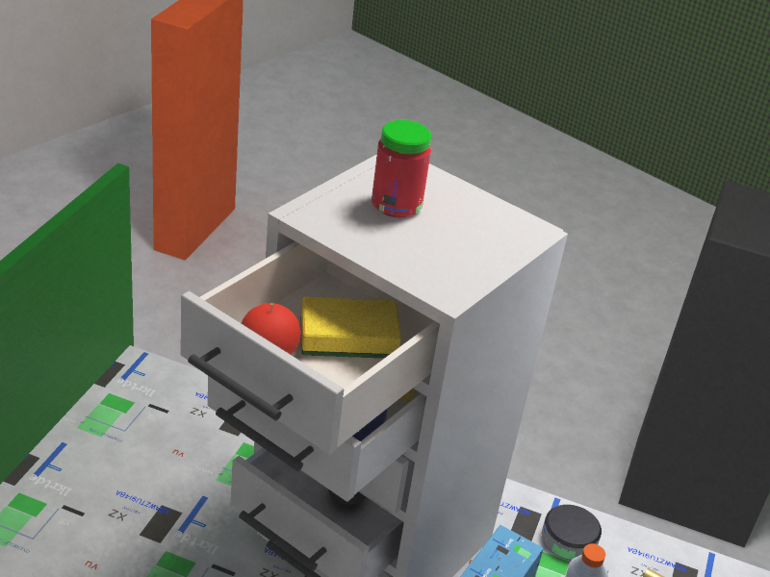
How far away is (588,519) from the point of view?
5.633 ft

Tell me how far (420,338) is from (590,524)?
61.0 cm

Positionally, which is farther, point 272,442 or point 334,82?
point 334,82

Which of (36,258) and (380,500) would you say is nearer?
(380,500)

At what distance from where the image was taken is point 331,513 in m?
1.550

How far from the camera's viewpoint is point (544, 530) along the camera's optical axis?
1710mm

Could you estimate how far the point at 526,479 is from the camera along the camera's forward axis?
309.0cm

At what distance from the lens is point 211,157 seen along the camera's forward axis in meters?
3.640

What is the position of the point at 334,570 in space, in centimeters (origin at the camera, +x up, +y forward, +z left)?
(-35.7, 145.2, 6.4)

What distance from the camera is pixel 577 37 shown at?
445.2 cm

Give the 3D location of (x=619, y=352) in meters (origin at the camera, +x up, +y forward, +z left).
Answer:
(-0.199, 3.573, -0.729)

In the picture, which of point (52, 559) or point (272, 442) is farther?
point (52, 559)

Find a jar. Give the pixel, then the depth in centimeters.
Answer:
[401, 168], 132.3 centimeters

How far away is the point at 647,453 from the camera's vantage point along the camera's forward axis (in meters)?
2.924

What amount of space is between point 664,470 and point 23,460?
175.3 cm

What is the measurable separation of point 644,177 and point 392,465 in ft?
10.830

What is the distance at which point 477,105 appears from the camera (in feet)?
15.710

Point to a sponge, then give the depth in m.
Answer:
(349, 327), 1.311 m

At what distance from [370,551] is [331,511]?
0.485ft
